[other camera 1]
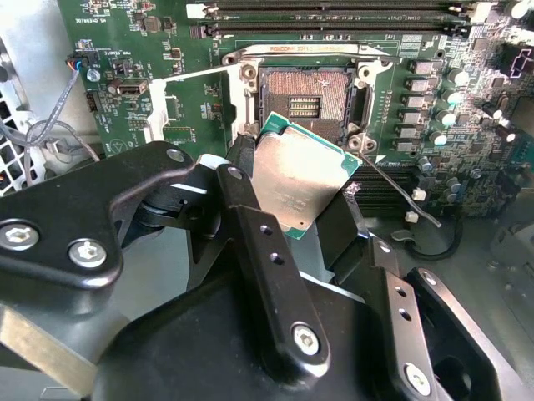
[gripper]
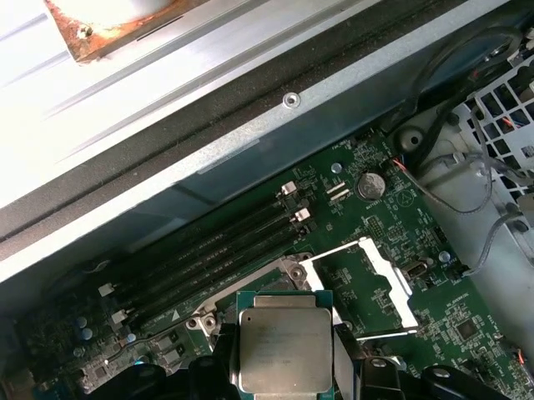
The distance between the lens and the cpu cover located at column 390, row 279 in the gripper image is 187 mm.
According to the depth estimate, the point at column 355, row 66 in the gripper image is 96 mm from the camera.
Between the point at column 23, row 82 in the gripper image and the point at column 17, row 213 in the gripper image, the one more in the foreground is the point at column 17, row 213 in the gripper image.
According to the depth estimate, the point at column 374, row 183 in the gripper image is 236 mm from the camera.
